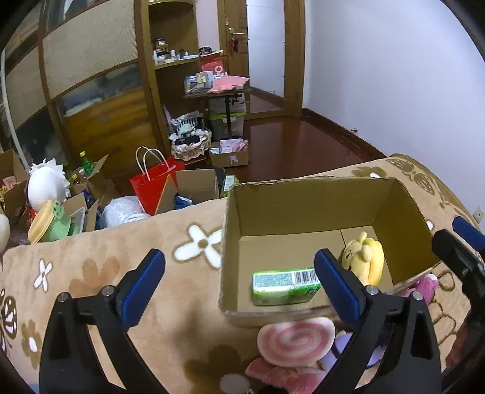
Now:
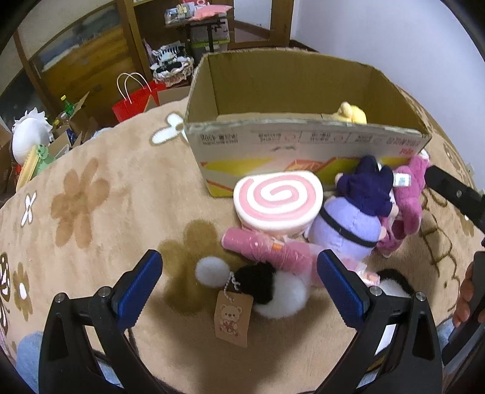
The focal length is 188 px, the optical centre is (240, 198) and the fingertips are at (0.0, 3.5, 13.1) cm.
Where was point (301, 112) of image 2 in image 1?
[322, 230]
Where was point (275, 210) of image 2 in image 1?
[293, 353]
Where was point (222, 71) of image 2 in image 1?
[247, 201]
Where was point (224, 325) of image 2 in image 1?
out of view
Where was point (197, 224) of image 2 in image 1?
[220, 348]
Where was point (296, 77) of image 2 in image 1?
[319, 204]
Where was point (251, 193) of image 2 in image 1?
[273, 340]
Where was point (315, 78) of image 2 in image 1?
[338, 201]
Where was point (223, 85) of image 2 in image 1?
[248, 214]
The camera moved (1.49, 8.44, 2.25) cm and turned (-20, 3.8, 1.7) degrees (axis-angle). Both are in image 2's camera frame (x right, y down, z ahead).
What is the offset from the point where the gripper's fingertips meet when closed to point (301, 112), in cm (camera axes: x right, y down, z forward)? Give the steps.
Same point in image 1: (322, 230)
Lens distortion: too large to triangulate
Depth ≈ 26.2 cm
Right of the camera ≈ 9.7 cm
Down from the camera ≈ -13.5 cm
From the fingertips = (right, down, depth) - fingertips = (9.7, -13.5, 26.2) - (0.0, 3.5, 13.1) = (9.7, -17.0, 13.1) cm
Would closing now pinch that exact spot? no
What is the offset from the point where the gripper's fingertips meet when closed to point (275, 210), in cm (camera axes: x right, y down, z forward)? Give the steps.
Same point in image 1: (293, 353)
Lens distortion: too large to triangulate
Depth ≈ 15.1 cm
Right of the camera = (x - centre x) × depth / focal length = (275 - 240) × 15.1 / 188 = 2.8 cm
Down from the camera = (y - centre y) × depth / focal length = (210 - 198) × 15.1 / 188 = 1.0 cm
From the fingertips = (right, down, depth) - fingertips = (2.8, 1.0, 15.1) - (0.0, 3.5, 13.1) = (2.8, -2.5, 2.0) cm
Would closing now pinch that exact spot? no
